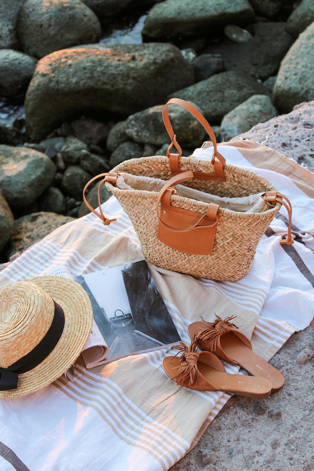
For this image, determine the depth of the spot at pixel <87, 267>. A rough figure will do. -> Approx. 1.6 m.
I'd like the distance from the camera to the open magazine. A rough figure will do. -> Approx. 1.5 m.
Find the distance between the woven straw tote bag located at <193, 217> and the brown suede tassel sandal located at <210, 374>. A rough figure will do. -> Approx. 0.4 m.
Please report the distance between the lens and the woven straw tote bag located at <193, 217>. A rough figure will do. -> Approx. 1.4 m.
Say how far the open magazine located at <123, 312> is from the spot at pixel <87, 267>. A rough figure will do. -> Approx. 0.2 m.
From the camera's viewpoint, is the brown suede tassel sandal located at <210, 374> closer in than the spot at pixel <294, 118>? -> Yes.
